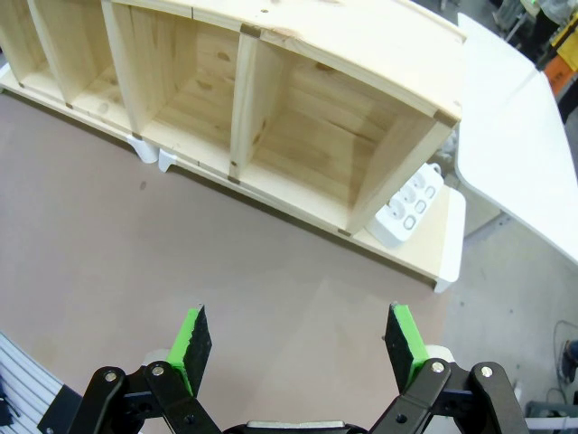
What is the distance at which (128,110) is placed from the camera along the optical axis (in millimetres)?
444

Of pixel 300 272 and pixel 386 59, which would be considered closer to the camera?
pixel 386 59

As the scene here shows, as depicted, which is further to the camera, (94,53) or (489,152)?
(489,152)

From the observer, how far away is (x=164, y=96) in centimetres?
50.2

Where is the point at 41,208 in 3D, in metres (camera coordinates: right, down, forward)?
(-0.451, -0.031, 0.474)

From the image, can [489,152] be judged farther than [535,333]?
No

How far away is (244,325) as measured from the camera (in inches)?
18.73

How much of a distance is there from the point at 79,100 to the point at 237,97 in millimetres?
388

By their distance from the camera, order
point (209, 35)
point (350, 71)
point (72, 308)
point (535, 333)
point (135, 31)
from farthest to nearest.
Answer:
point (535, 333)
point (209, 35)
point (72, 308)
point (135, 31)
point (350, 71)

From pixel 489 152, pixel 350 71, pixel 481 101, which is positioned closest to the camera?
pixel 350 71

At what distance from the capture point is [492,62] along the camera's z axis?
1.04 m

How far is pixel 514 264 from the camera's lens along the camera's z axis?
172.4cm

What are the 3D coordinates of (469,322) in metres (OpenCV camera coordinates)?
(0.947, 0.509, 1.495)

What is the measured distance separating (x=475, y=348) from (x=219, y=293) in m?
1.54

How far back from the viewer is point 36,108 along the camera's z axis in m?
0.55

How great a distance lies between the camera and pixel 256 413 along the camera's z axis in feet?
1.39

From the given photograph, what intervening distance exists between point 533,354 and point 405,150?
6.529 feet

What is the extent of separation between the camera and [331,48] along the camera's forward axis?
0.25 metres

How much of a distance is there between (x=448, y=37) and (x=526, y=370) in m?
1.99

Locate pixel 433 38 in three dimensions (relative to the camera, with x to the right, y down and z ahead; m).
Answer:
(0.165, -0.214, 0.306)

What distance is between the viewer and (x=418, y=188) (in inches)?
21.13

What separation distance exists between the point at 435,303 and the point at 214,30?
61.3 cm

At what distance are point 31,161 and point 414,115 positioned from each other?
2.242 ft
